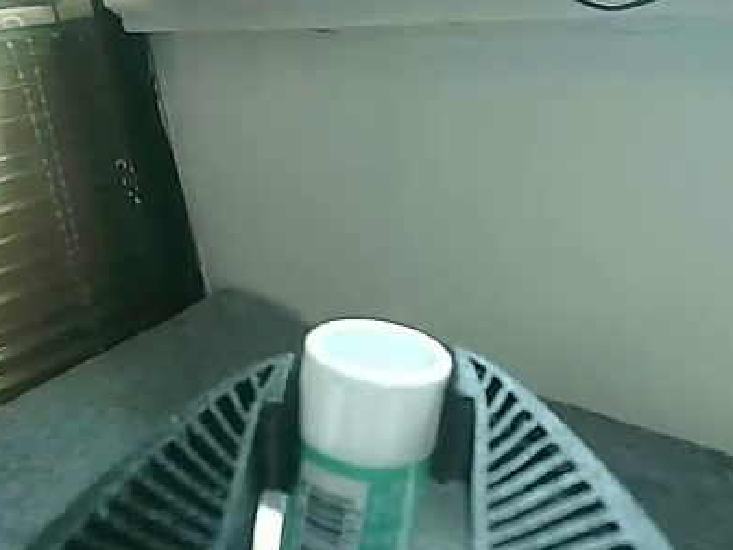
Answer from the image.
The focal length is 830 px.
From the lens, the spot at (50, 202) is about 70.4 cm away.
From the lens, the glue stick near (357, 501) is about 12.0 cm away.
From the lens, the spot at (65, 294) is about 73.0 cm away.
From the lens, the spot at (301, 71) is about 58.0 cm away.
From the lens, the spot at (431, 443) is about 12.3 cm away.
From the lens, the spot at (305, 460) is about 12.2 cm away.
